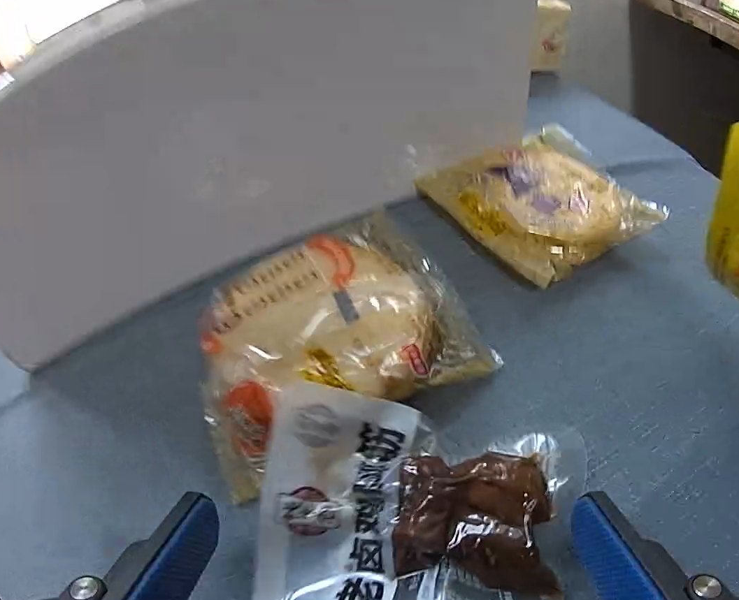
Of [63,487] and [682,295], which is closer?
[63,487]

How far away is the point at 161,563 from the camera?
0.070m

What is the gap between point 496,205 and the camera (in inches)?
6.98

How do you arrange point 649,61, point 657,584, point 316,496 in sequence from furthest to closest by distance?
point 649,61
point 316,496
point 657,584

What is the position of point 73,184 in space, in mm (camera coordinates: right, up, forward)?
(-110, 48, 128)

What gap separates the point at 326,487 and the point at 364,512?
13mm

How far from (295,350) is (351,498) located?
4.9cm

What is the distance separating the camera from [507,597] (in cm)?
8.9

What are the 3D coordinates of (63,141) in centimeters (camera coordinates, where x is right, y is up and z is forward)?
(-10.7, 6.1, 11.6)

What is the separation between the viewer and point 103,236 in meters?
0.149

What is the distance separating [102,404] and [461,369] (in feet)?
0.473

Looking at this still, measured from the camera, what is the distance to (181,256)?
0.175m

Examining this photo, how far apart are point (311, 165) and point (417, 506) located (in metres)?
0.137

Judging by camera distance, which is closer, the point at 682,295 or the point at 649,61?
the point at 682,295

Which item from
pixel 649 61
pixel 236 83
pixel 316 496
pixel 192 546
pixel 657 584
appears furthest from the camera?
pixel 649 61

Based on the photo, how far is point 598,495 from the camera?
9.1 centimetres

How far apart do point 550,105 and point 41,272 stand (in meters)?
0.338

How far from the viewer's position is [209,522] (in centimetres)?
9.7

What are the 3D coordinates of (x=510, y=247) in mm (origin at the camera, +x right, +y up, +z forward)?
(56, 22, 167)

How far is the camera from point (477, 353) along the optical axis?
0.148 m

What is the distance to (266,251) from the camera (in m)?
0.194

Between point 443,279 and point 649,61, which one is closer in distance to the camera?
point 443,279

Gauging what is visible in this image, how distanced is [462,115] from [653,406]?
150 mm
